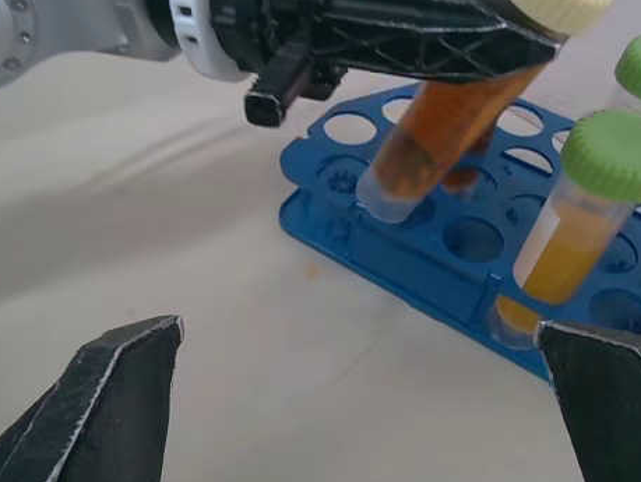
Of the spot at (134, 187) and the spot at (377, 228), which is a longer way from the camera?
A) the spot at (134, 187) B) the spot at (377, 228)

A)

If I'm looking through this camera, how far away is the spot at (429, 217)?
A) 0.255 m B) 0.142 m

A)

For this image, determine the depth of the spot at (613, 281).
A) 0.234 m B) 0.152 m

A)

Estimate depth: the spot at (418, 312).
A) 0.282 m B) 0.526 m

A)

